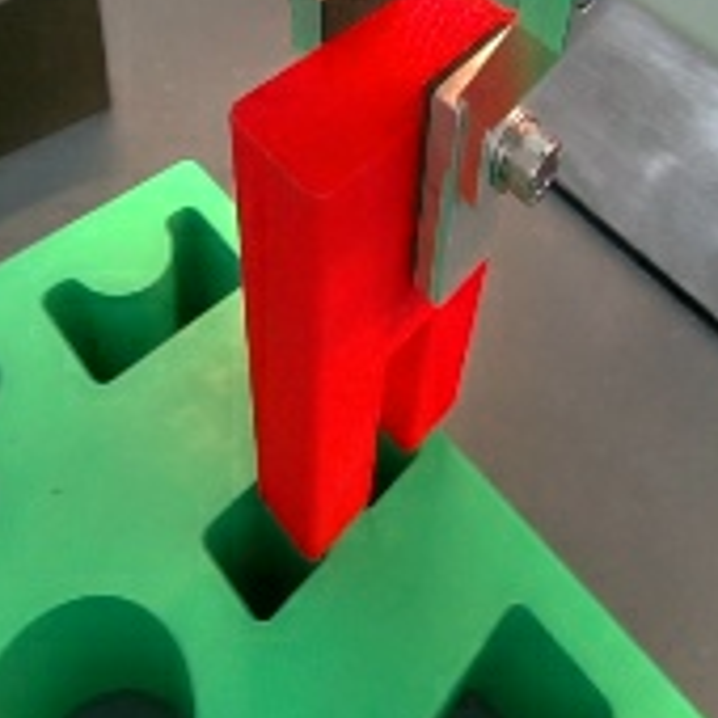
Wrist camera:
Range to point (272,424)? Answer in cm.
16.0 centimeters
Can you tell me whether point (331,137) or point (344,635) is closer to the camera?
Point (331,137)
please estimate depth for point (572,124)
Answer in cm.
36.5 centimeters
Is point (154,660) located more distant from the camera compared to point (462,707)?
No
